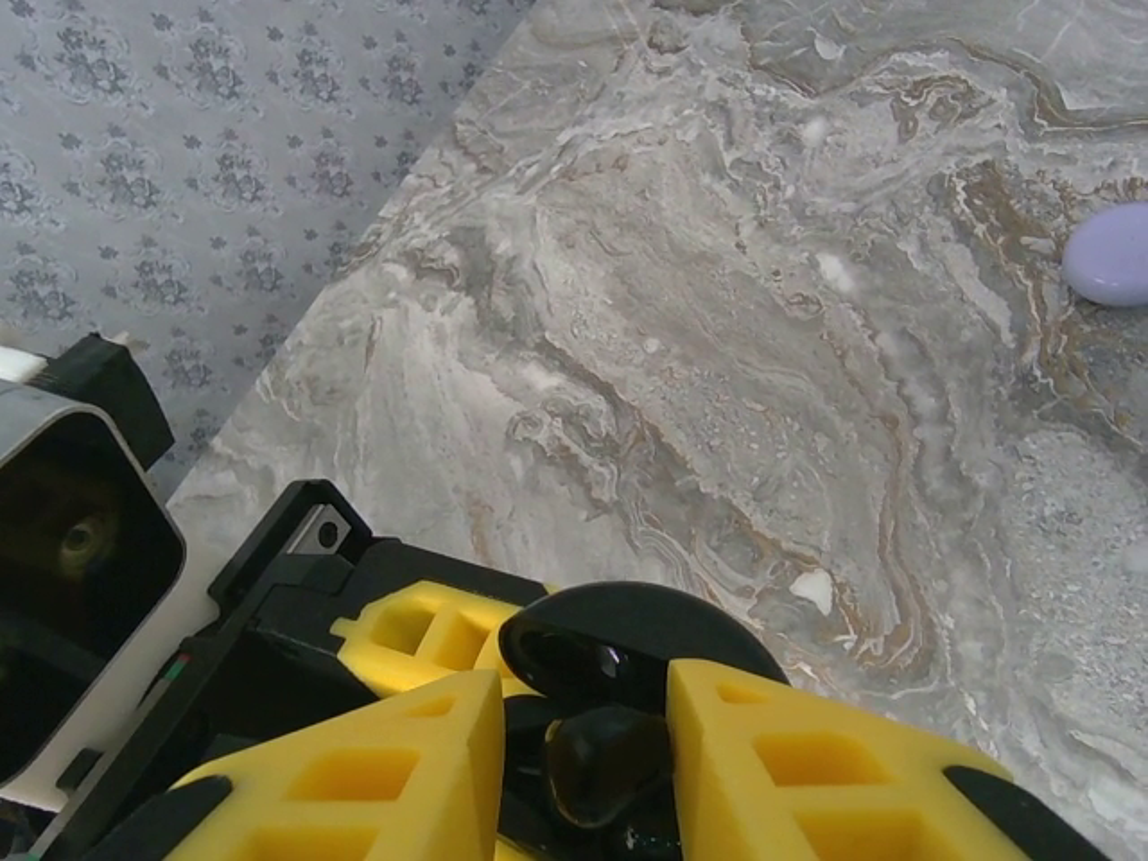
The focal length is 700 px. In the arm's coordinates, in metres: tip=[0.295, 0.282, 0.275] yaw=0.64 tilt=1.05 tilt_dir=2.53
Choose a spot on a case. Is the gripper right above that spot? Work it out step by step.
Case: at (628, 655)
Spot straight below the gripper: (584, 696)
Offset right in the picture ≈ 0.004 m
Offset up in the picture ≈ 0.006 m
Picture right, in the arm's axes = (cos(yaw), sin(yaw)) = (cos(0.64), sin(0.64)) = (0.802, 0.597)
Picture up, in the arm's axes = (-sin(yaw), cos(yaw)) = (-0.597, 0.802)
Move = offset right * picture right + offset up * picture up = 0.004 * (0.802, 0.597) + 0.006 * (-0.597, 0.802) = (0.000, 0.007) m
New position = tip + move = (0.295, 0.282) + (0.000, 0.007) = (0.295, 0.289) m
Length of the move = sqrt(0.000^2 + 0.007^2) = 0.007 m
Lined up (within 0.02 m)? 0.007 < 0.02, so yes
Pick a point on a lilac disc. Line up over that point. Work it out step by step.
Lilac disc: at (1116, 257)
Spot straight below the gripper: (584, 696)
Offset right in the picture ≈ 0.147 m
Offset up in the picture ≈ 0.201 m
Picture right, in the arm's axes = (cos(yaw), sin(yaw)) = (cos(0.64), sin(0.64)) = (0.802, 0.597)
Picture up, in the arm's axes = (-sin(yaw), cos(yaw)) = (-0.597, 0.802)
Move = offset right * picture right + offset up * picture up = 0.147 * (0.802, 0.597) + 0.201 * (-0.597, 0.802) = (-0.002, 0.249) m
New position = tip + move = (0.295, 0.282) + (-0.002, 0.249) = (0.293, 0.531) m
Length of the move = sqrt((-0.002)^2 + 0.249^2) = 0.249 m
Lined up already (within 0.02 m)? 0.249 >= 0.02, so no
